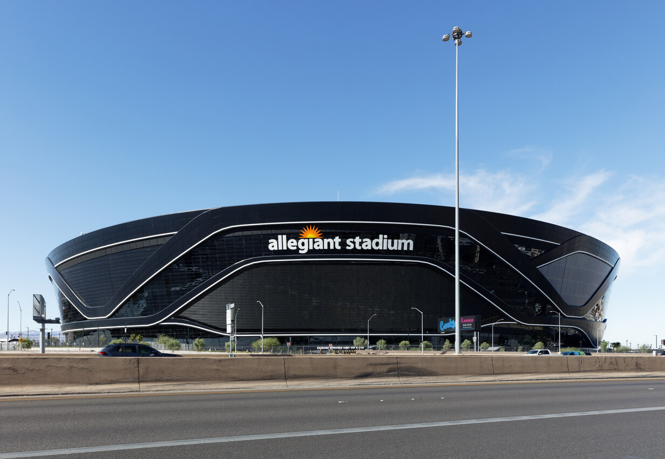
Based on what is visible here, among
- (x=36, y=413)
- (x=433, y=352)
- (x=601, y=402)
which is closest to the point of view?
(x=36, y=413)

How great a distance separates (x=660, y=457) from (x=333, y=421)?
18.1ft

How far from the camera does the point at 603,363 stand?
22.8m

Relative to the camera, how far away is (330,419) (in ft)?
34.8

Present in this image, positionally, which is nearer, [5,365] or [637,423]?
[637,423]

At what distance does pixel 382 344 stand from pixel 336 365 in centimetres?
5976

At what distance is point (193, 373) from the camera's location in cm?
1634

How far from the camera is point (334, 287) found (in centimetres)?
7912

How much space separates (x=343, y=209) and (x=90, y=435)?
2748 inches

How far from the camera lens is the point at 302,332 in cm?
7912

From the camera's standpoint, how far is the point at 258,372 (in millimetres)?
17047

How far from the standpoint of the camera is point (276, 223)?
78.1m

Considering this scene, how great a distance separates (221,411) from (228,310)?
77.4 ft

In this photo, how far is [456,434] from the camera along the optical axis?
29.7 feet

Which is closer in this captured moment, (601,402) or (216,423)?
(216,423)

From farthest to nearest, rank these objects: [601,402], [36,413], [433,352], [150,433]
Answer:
[433,352] > [601,402] > [36,413] > [150,433]

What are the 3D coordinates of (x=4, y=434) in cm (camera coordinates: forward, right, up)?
(898, -560, -349)

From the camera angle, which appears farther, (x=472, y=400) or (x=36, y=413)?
(x=472, y=400)

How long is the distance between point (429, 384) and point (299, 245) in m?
60.5

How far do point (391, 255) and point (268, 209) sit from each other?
1960cm

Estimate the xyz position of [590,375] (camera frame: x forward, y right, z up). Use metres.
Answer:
(22.06, 10.80, -6.11)

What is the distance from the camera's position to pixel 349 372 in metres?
17.9

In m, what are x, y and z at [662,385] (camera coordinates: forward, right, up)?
(19.09, 11.94, -5.66)
